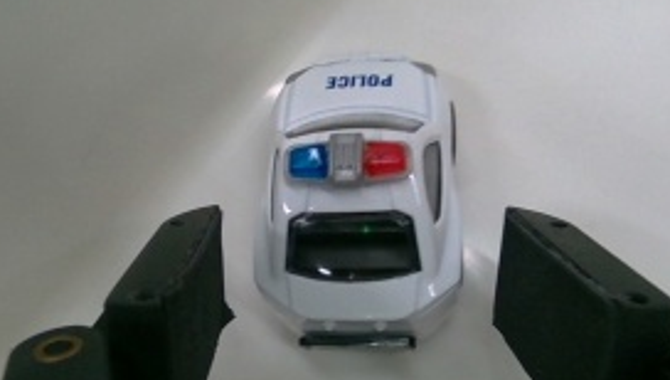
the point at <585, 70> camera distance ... 5.2 inches.
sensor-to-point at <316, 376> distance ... 4.7 inches.
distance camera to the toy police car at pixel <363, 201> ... 4.0 inches.
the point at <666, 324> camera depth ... 2.5 inches.
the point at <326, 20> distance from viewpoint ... 5.7 inches.
